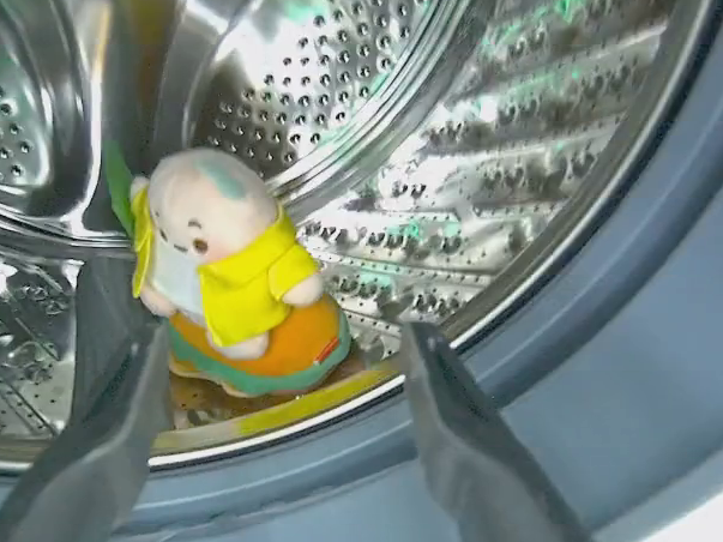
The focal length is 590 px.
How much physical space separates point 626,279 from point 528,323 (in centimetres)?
3.8

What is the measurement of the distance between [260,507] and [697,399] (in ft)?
0.506

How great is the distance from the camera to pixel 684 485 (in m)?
0.169

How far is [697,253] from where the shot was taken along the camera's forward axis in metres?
0.179

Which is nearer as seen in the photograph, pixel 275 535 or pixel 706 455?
pixel 706 455

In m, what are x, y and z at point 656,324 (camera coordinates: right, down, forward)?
(0.089, 0.017, 0.187)

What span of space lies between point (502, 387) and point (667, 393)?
2.27 inches

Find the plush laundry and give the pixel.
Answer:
(236, 281)

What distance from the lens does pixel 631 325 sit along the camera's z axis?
19.4 cm

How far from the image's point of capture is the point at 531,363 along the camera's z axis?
21.9 centimetres

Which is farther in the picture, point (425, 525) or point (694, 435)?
point (425, 525)

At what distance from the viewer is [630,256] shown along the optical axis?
19.6 cm

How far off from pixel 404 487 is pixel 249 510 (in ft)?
0.201

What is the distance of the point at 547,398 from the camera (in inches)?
8.17

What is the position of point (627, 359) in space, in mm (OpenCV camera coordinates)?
(83, 28, 191)

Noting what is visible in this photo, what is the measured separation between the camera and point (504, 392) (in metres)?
0.221

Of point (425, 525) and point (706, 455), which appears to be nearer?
point (706, 455)

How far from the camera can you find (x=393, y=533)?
0.668 feet
